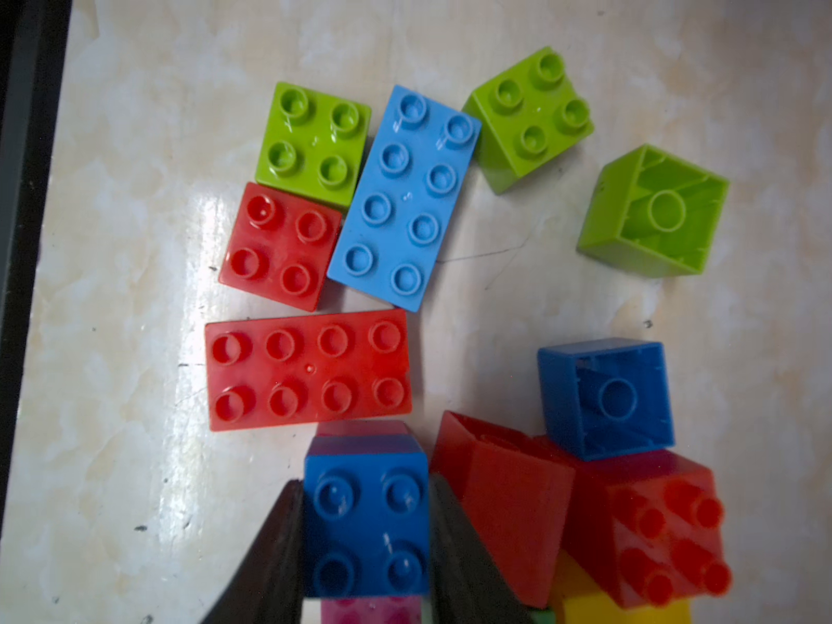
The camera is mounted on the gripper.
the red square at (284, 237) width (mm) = 31
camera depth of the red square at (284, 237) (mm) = 110
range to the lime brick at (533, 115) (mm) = 116
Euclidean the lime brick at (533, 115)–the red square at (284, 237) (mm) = 90
